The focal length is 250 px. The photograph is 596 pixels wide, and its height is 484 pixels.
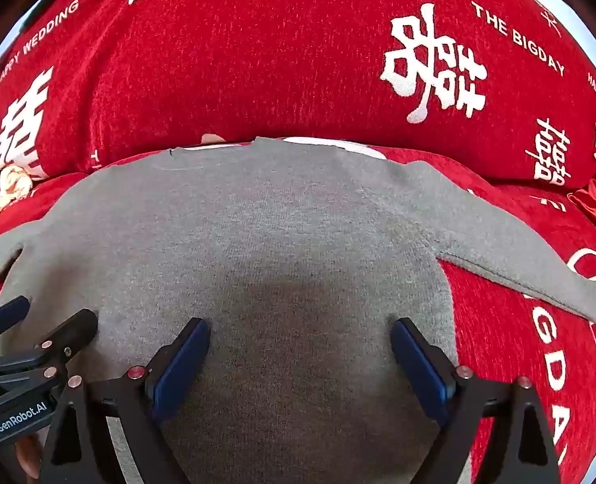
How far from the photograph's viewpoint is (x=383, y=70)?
0.249 metres

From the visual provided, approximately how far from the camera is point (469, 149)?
31.3 cm

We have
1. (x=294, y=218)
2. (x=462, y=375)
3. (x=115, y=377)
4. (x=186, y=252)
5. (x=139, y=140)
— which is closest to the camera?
(x=462, y=375)

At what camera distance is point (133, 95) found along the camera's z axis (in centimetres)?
25.9

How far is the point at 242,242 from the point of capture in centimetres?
15.8

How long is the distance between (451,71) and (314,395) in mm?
407

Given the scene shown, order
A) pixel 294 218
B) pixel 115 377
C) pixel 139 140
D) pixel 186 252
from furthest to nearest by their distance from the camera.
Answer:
pixel 139 140 → pixel 294 218 → pixel 186 252 → pixel 115 377

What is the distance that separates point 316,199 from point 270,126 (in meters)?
0.190

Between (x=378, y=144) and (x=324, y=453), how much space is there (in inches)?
14.65

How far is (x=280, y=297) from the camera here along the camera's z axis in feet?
0.416

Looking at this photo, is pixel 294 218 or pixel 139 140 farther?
pixel 139 140

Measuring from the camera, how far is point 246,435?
0.078 metres

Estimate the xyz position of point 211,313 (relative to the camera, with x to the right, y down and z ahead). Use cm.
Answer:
(-4.6, 3.7, 12.0)

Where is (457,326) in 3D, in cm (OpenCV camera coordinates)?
(9.4, 4.9, 11.6)

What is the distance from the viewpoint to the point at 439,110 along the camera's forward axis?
27.4cm

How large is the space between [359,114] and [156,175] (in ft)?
0.897

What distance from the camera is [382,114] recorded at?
295 mm

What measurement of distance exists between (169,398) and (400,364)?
0.094 meters

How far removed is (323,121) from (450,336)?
304 millimetres

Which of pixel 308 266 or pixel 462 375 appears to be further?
pixel 308 266

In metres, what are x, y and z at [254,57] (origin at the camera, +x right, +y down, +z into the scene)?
(-0.055, -0.236, 0.245)

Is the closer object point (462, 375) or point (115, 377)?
point (462, 375)

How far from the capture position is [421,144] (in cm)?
32.8
